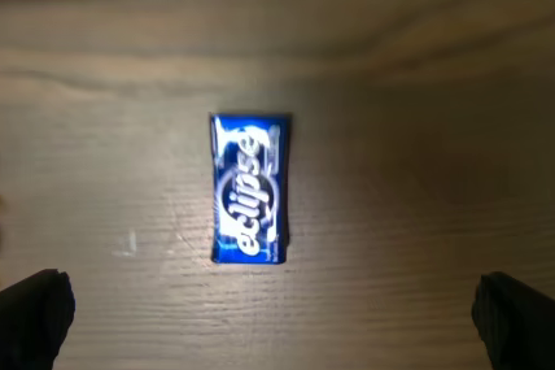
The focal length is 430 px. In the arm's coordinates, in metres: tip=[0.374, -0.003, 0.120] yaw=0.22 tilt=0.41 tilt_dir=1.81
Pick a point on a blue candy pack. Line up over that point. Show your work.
Blue candy pack: pixel (248, 204)
Where the gripper would land: (286, 182)
Offset right in the image: about -0.019 m
Offset up in the image: about -0.010 m
Image right, in the arm's axes = (cos(yaw), sin(yaw)) = (cos(0.22), sin(0.22)) = (0.976, 0.218)
Image up, in the arm's axes = (-sin(yaw), cos(yaw)) = (-0.218, 0.976)
Move = offset right * image right + offset up * image up = -0.019 * (0.976, 0.218) + (-0.010) * (-0.218, 0.976) = (-0.016, -0.014) m
New position = tip + move = (0.374, -0.003) + (-0.016, -0.014) = (0.358, -0.017) m
Distance to move = sqrt((-0.016)^2 + (-0.014)^2) = 0.021 m
Lined up before moving (within 0.02 m)? 0.021 >= 0.02, so no
